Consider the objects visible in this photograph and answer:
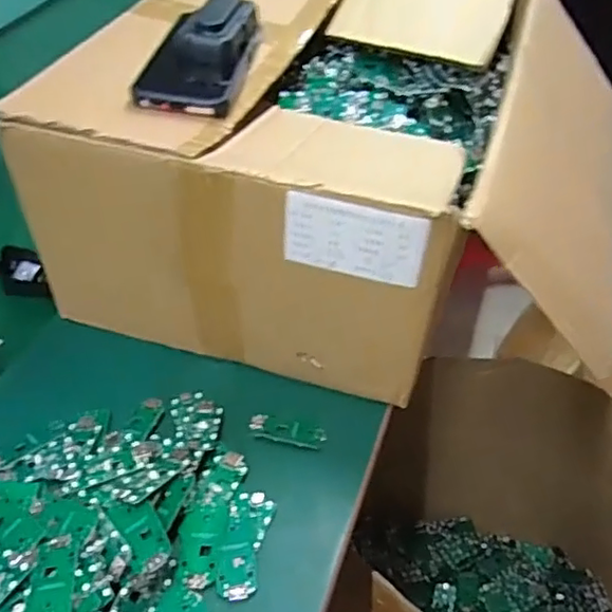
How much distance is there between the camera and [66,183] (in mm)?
521

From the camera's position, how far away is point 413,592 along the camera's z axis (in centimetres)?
102.9

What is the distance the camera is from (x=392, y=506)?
41.00 inches

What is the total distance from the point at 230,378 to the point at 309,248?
0.578 feet

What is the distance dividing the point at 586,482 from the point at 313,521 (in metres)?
0.60

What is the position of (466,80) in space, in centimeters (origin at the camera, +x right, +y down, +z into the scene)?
(16.9, -23.5, 70.4)

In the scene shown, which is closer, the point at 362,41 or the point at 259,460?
the point at 259,460

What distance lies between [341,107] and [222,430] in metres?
0.34

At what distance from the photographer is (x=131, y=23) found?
662 mm

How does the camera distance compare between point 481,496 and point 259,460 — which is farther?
point 481,496

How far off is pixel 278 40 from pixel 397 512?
2.425 feet

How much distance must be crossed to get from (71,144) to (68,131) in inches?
0.40

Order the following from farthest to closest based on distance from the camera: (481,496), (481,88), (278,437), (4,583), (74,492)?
(481,496) > (481,88) > (278,437) > (74,492) > (4,583)

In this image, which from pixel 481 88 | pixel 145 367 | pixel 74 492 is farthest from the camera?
pixel 481 88

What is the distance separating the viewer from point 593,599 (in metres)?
0.98

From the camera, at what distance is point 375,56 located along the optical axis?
730 millimetres

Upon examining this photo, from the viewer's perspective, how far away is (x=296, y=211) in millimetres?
460

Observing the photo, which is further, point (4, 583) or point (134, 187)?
point (134, 187)

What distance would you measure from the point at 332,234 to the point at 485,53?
0.34m

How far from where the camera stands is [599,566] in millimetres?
978

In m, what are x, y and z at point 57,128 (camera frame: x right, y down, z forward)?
(-0.186, -0.131, 0.492)

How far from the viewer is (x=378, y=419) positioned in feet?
1.84

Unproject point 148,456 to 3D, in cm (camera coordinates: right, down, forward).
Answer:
(-12.6, 12.0, 49.8)
